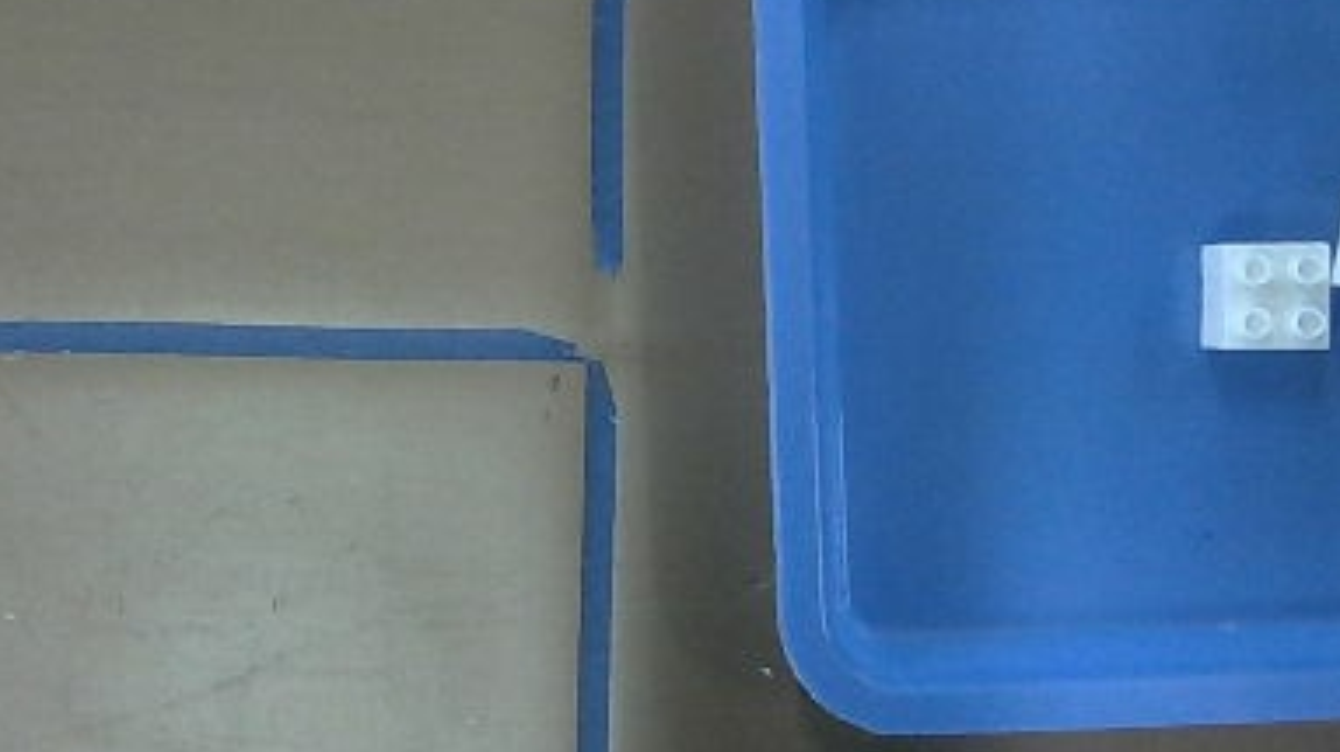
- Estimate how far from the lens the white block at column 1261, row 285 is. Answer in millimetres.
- 486mm
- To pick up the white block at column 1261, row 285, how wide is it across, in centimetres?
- 3.6cm
